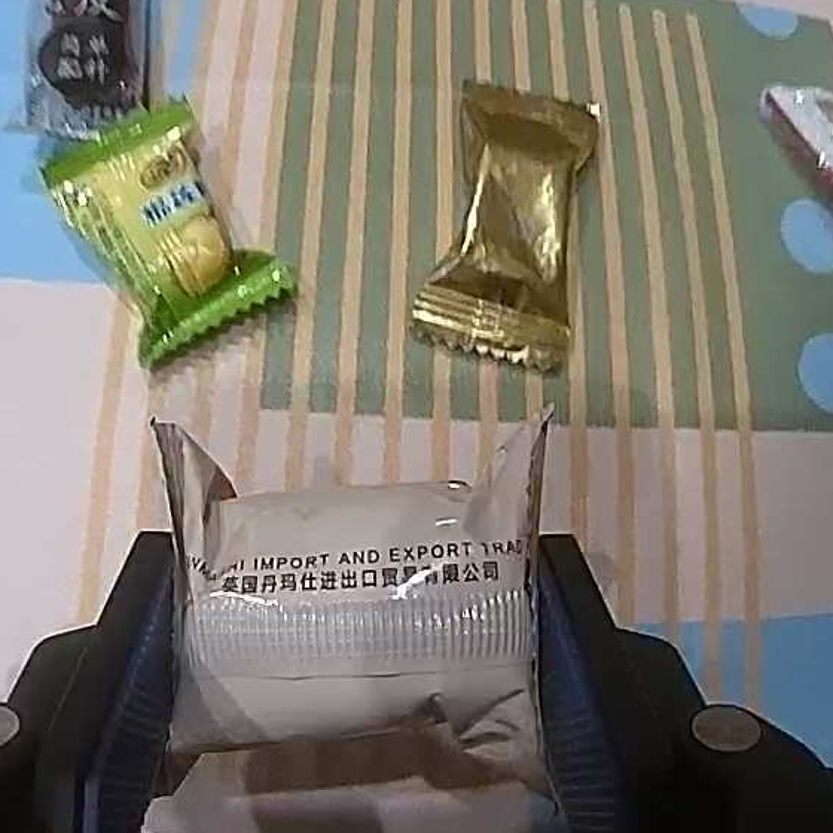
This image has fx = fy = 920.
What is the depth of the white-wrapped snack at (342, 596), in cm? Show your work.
Actual size ≈ 4.0 cm
Edges: (180, 595), (531, 599)
Size in pixels = √((531 - 180)² + (599 - 595)²) = 351 px
Distance from the camera = focal length · actual size / size in pixels = 920 · 4.0 / 351 = 10.5 cm
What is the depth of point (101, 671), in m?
0.082
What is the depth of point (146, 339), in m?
0.161
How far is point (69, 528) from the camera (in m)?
0.155
